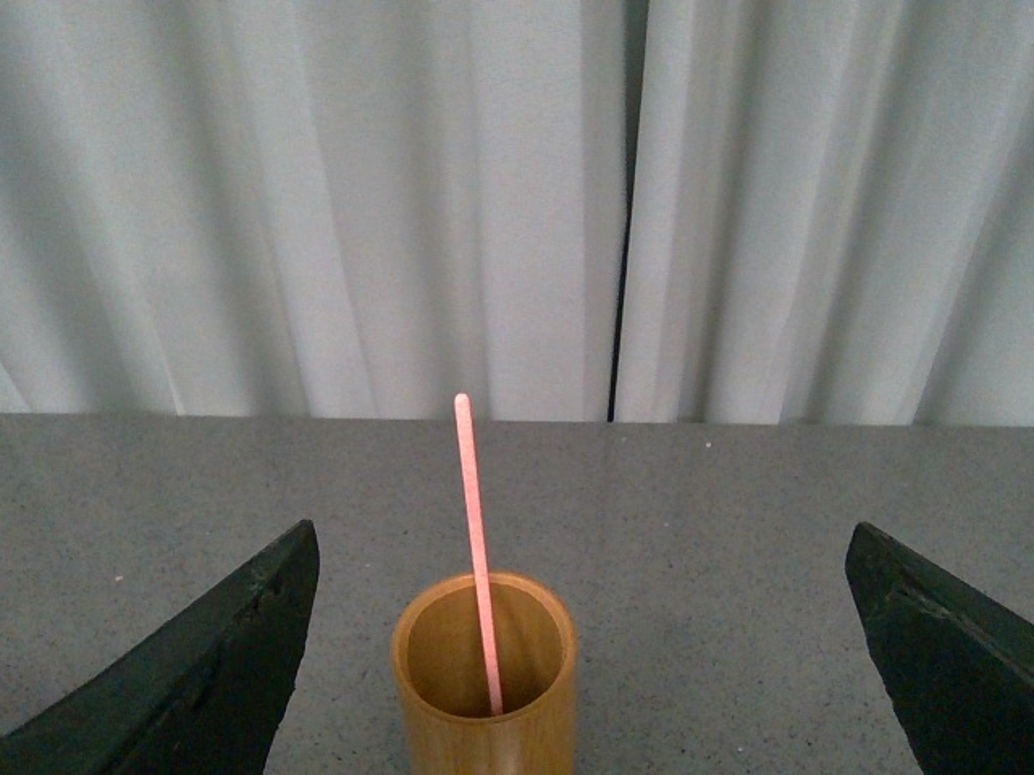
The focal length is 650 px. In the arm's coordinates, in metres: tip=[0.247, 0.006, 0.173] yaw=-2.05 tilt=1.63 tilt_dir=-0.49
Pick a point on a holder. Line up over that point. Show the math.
Holder: pixel (479, 687)
Spot straight below the gripper: below the image
Gap right in the image ≈ -0.033 m
Gap up in the image ≈ 0.148 m
Image right, in the arm's axes = (cos(yaw), sin(yaw)) = (cos(-2.05), sin(-2.05)) = (-0.461, -0.887)
Image up, in the arm's axes = (-sin(yaw), cos(yaw)) = (0.887, -0.461)
Move = gap right × image right + gap up × image up = -0.033 × (-0.461, -0.887) + 0.148 × (0.887, -0.461) = (0.146, -0.039) m
Goal = tip + move = (0.247, 0.006) + (0.146, -0.039) = (0.393, -0.033) m
Length of the move = √(0.146² + (-0.039)²) = 0.151 m
Already lined up (within 0.02 m)? 0.151 ≥ 0.02, so no
